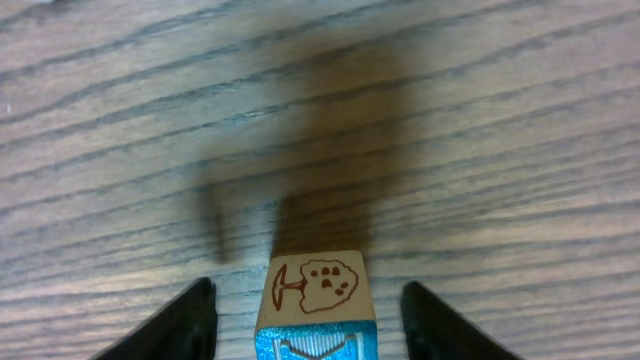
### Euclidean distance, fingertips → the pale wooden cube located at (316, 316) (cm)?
The fingertips are 1.2 cm from the pale wooden cube located at (316, 316).

